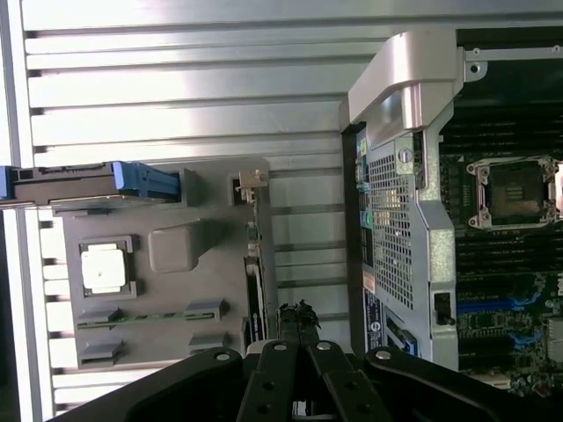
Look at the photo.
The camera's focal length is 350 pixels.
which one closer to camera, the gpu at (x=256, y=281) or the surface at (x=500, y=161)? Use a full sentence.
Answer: Checking the gpu at (x=256, y=281) against the surface at (x=500, y=161), the one with less depth is the gpu at (x=256, y=281).
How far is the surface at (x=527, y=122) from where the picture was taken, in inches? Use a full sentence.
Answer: From the lens, the surface at (x=527, y=122) is about 14 inches away.
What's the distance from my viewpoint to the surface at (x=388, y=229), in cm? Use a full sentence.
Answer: The estimated depth of the surface at (x=388, y=229) from the camera is 28 centimeters.
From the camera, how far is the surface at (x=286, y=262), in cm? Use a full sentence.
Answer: Relative to the camera, the surface at (x=286, y=262) sits at a depth of 37 centimeters.
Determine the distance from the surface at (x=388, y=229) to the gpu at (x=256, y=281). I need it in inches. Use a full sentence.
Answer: The surface at (x=388, y=229) and the gpu at (x=256, y=281) sit about 5 inches from each other.
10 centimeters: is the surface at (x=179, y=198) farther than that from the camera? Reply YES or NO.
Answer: YES.
